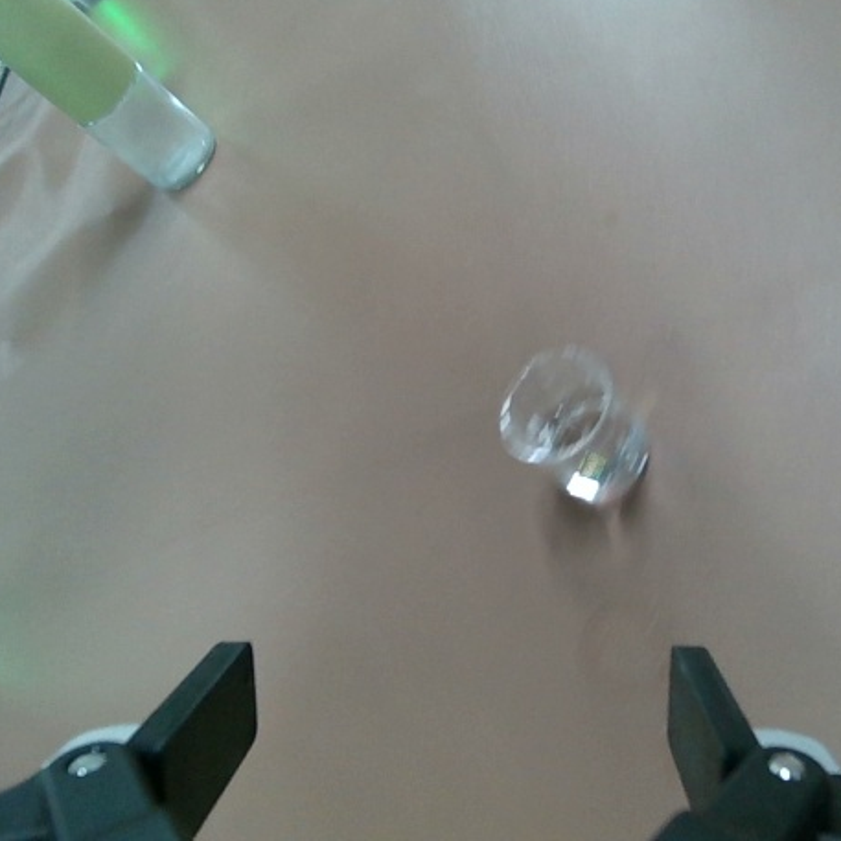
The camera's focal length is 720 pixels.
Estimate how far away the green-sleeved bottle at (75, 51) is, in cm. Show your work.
True size ~ 6.9 cm
Edge pixels: (38, 92), (99, 26)
Size in pixels = sqrt((99 - 38)**2 + (92 - 26)**2) = 90 px
Depth = focal length * true size / size in pixels = 720 * 6.9 / 90 = 55.2 cm
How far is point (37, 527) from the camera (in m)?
0.51
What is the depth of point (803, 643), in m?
0.27
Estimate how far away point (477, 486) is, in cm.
35.9
